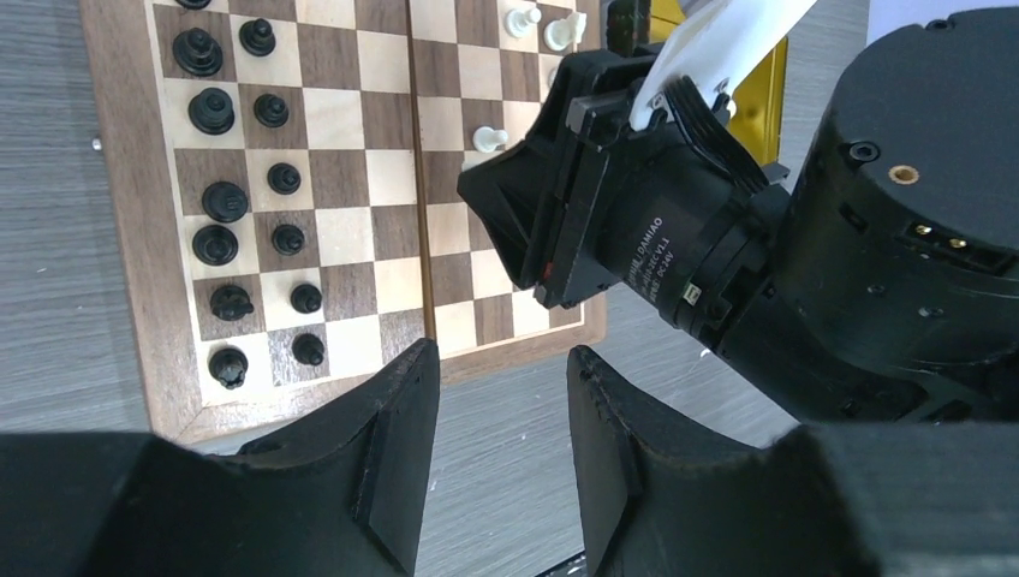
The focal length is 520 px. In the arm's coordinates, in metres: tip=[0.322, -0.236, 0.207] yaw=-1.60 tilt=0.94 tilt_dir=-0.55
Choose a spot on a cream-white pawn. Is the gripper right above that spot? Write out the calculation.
Cream-white pawn: pixel (489, 138)
Going straight down, the gripper lands at: (336, 300)
Offset right in the picture ≈ 0.093 m
Offset up in the picture ≈ 0.096 m
Picture right, in the arm's axes = (cos(yaw), sin(yaw)) = (cos(-1.60), sin(-1.60)) = (-0.029, -1.000)
Picture up, in the arm's axes = (-sin(yaw), cos(yaw)) = (1.000, -0.029)
Move = offset right × picture right + offset up × picture up = 0.093 × (-0.029, -1.000) + 0.096 × (1.000, -0.029) = (0.093, -0.096) m
Target = tip + move = (0.322, -0.236) + (0.093, -0.096) = (0.415, -0.332) m
Distance to move = √(0.093² + (-0.096)²) = 0.134 m
Lined up (within 0.02 m)? 0.134 ≥ 0.02, so no
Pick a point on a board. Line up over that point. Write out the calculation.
Board: pixel (482, 71)
Going straight down, the gripper lands at: (336, 300)
Offset right in the picture ≈ 0.089 m
Offset up in the picture ≈ 0.136 m
Picture right, in the arm's axes = (cos(yaw), sin(yaw)) = (cos(-1.60), sin(-1.60)) = (-0.029, -1.000)
Picture up, in the arm's axes = (-sin(yaw), cos(yaw)) = (1.000, -0.029)
Move = offset right × picture right + offset up × picture up = 0.089 × (-0.029, -1.000) + 0.136 × (1.000, -0.029) = (0.133, -0.093) m
Target = tip + move = (0.322, -0.236) + (0.133, -0.093) = (0.455, -0.329) m
Distance to move = √(0.133² + (-0.093)²) = 0.162 m
Lined up to begin with (within 0.02 m)? 0.162 ≥ 0.02, so no
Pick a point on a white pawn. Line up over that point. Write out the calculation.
White pawn: pixel (564, 30)
Going straight down, the gripper lands at: (336, 300)
Offset right in the picture ≈ 0.141 m
Offset up in the picture ≈ 0.166 m
Picture right, in the arm's axes = (cos(yaw), sin(yaw)) = (cos(-1.60), sin(-1.60)) = (-0.029, -1.000)
Picture up, in the arm's axes = (-sin(yaw), cos(yaw)) = (1.000, -0.029)
Move = offset right × picture right + offset up × picture up = 0.141 × (-0.029, -1.000) + 0.166 × (1.000, -0.029) = (0.162, -0.146) m
Target = tip + move = (0.322, -0.236) + (0.162, -0.146) = (0.484, -0.382) m
Distance to move = √(0.162² + (-0.146)²) = 0.218 m
Lined up to begin with (within 0.02 m)? 0.218 ≥ 0.02, so no
